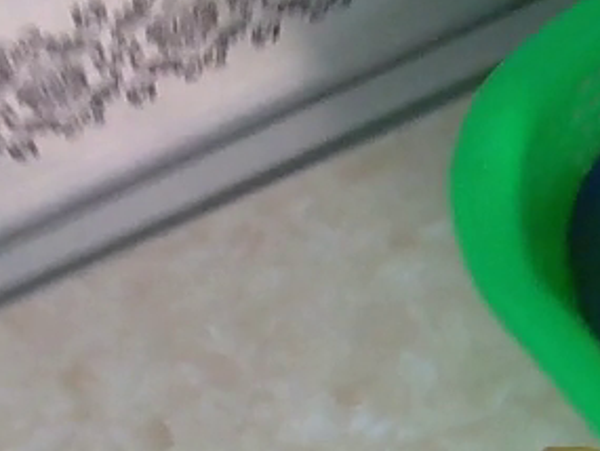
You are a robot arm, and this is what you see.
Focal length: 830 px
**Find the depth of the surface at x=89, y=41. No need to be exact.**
315 mm

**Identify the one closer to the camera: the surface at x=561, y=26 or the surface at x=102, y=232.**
The surface at x=561, y=26

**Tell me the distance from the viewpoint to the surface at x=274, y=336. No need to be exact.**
351 mm

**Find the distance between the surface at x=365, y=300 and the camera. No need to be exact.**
350 mm

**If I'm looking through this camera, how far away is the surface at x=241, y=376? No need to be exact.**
347 mm

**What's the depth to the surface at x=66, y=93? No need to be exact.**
335 mm

